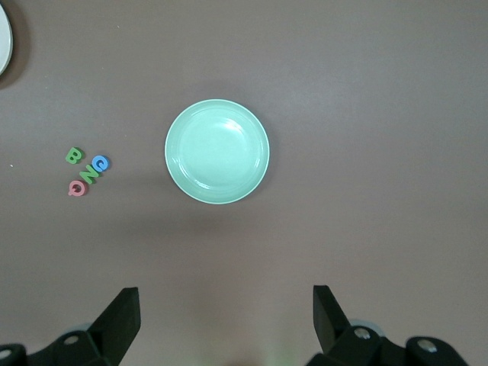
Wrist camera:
<question>Can you tell whether the green plate is broader than 3.2 inches?
A: Yes
B: No</question>
<answer>A: Yes</answer>
